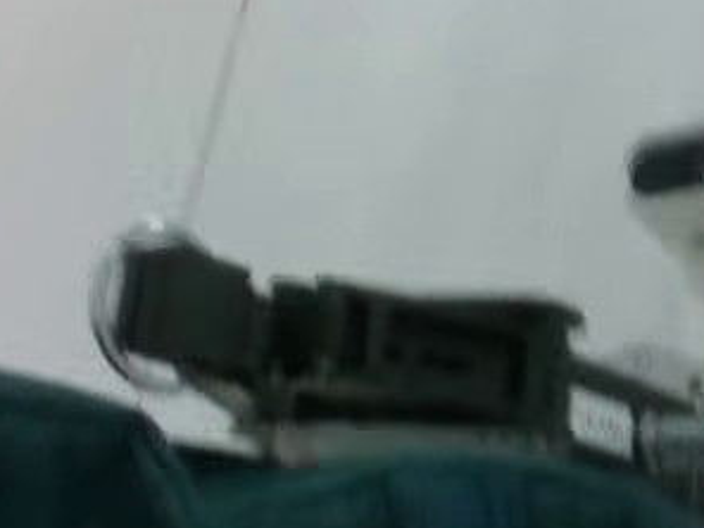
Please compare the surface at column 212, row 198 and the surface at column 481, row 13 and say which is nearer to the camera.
the surface at column 212, row 198
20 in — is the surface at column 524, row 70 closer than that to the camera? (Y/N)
N
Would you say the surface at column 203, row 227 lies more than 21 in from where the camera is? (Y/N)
Y
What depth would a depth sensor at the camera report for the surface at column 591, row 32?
39.3 in
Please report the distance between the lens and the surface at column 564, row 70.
38.4 in
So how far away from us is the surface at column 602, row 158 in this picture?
41.3 in
